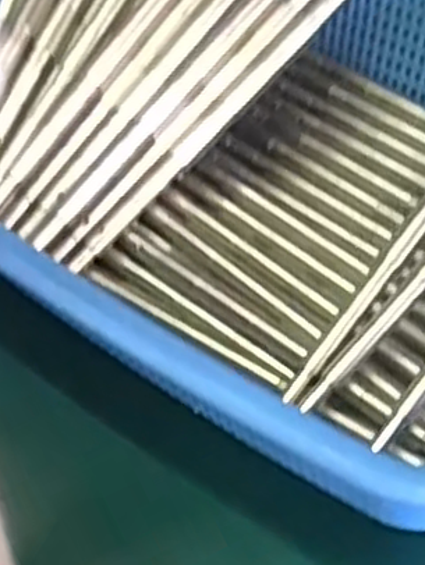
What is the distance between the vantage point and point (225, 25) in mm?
369

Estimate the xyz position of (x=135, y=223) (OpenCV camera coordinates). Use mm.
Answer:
(-28, -21, 361)

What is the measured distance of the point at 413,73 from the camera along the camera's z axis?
1.346 ft

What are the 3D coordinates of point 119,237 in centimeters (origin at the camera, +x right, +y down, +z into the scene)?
(-3.4, -1.6, 35.9)

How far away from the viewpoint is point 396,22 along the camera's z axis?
40.2 centimetres

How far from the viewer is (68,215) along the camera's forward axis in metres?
0.357

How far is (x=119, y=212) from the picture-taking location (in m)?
0.357

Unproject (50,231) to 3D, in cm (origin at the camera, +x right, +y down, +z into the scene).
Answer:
(-5.9, -1.8, 35.6)

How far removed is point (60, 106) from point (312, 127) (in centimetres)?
10.8

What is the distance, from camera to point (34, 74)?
1.206 feet

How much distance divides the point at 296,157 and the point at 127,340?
15.0 centimetres

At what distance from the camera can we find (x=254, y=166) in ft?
1.303

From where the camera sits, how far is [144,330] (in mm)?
283

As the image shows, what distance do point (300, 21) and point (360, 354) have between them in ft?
0.456

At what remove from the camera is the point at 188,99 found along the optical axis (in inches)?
14.37

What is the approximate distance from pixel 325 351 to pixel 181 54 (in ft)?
0.436

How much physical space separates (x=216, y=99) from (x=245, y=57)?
0.77 inches

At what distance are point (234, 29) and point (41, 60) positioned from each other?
0.239 feet
